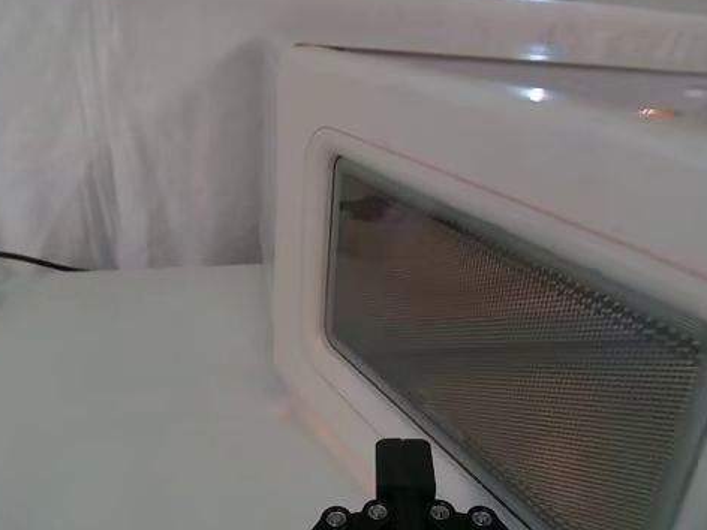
> Does pixel [632, 101] sit beyond the 30 inches mark from the camera?
no
> Out of pixel [526, 382] and pixel [286, 131], which one is the farther away? Tell me briefly.
Pixel [286, 131] is further.
> What depth does the camera see pixel [41, 208] at (inches)? Tell me briefly.
Somewhere near 25.8 inches.
> what depth is pixel [525, 409] at
Report lengths in inches. Tell me briefly.
10.0 inches or so.
